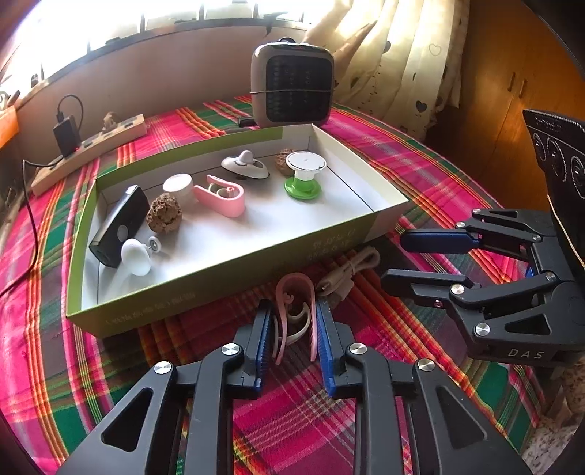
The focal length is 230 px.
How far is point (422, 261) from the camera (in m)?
0.165
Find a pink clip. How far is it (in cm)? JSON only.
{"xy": [226, 200], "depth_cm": 15.9}
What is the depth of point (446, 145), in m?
0.747
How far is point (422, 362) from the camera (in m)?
0.064
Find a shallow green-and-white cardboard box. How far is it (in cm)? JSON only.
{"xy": [120, 300], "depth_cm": 8.5}
